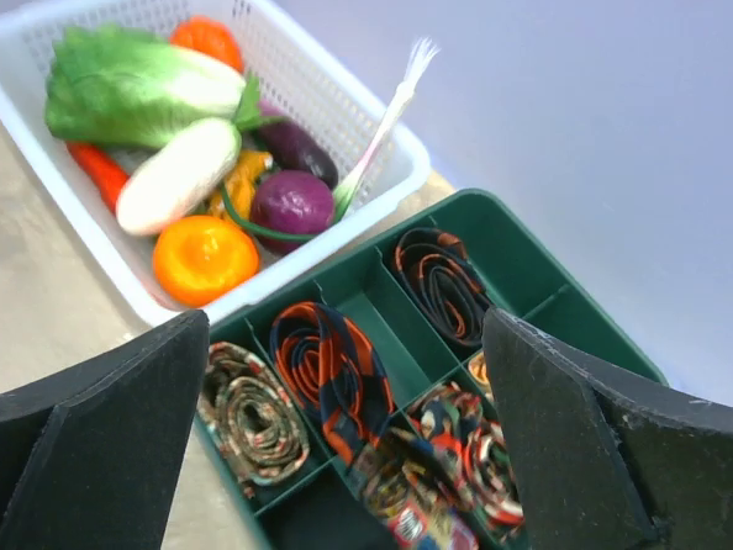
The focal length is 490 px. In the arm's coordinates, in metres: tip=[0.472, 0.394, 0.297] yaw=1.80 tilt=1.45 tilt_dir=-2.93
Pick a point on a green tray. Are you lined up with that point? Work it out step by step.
Green tray: pixel (311, 506)
Spot straight below the gripper: (302, 452)
Offset right in the image ≈ 0.008 m
Offset up in the image ≈ -0.030 m
Image right, in the arm's axes = (cos(yaw), sin(yaw)) = (cos(1.80), sin(1.80)) = (-0.227, 0.974)
Image up, in the arm's axes = (-sin(yaw), cos(yaw)) = (-0.974, -0.227)
Move = offset right × image right + offset up × image up = 0.008 × (-0.227, 0.974) + (-0.030) × (-0.974, -0.227) = (0.027, 0.015) m
Target = tip + move = (0.472, 0.394) + (0.027, 0.015) = (0.499, 0.409) m
Distance to move = √(0.027² + 0.015²) = 0.031 m
Lined up (within 0.02 m)? 0.031 ≥ 0.02, so no
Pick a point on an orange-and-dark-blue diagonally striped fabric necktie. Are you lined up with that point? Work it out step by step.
Orange-and-dark-blue diagonally striped fabric necktie: pixel (326, 359)
Spot straight below the gripper: (302, 452)
Offset right in the image ≈ 0.013 m
Offset up in the image ≈ 0.062 m
Image right, in the arm's axes = (cos(yaw), sin(yaw)) = (cos(1.80), sin(1.80)) = (-0.227, 0.974)
Image up, in the arm's axes = (-sin(yaw), cos(yaw)) = (-0.974, -0.227)
Move = offset right × image right + offset up × image up = 0.013 × (-0.227, 0.974) + 0.062 × (-0.974, -0.227) = (-0.063, -0.001) m
Target = tip + move = (0.472, 0.394) + (-0.063, -0.001) = (0.409, 0.393) m
Distance to move = √((-0.063)² + (-0.001)²) = 0.063 m
Lined up (within 0.02 m)? 0.063 ≥ 0.02, so no
